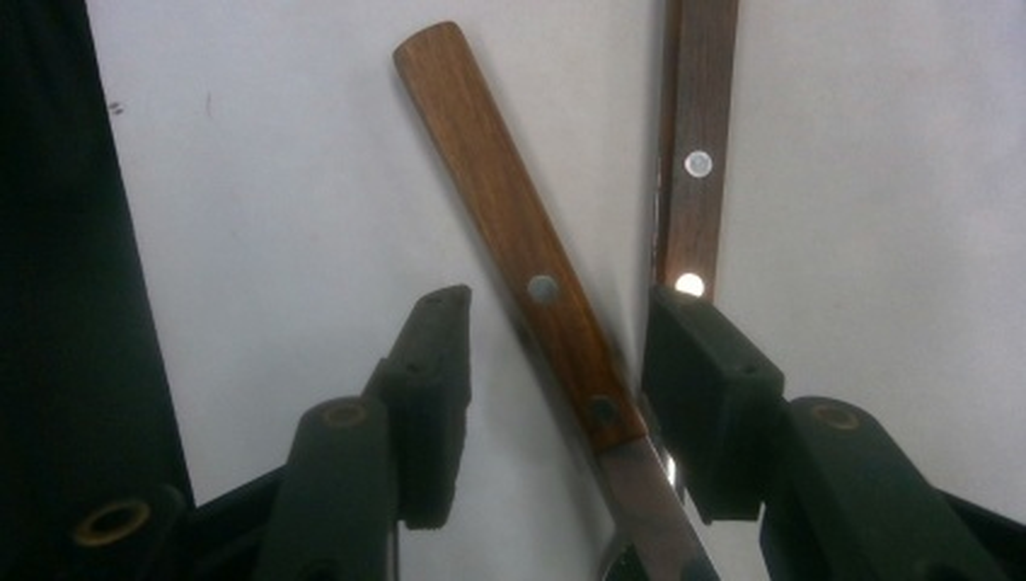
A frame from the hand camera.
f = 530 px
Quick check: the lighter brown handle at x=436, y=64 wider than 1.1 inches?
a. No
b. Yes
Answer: a. No
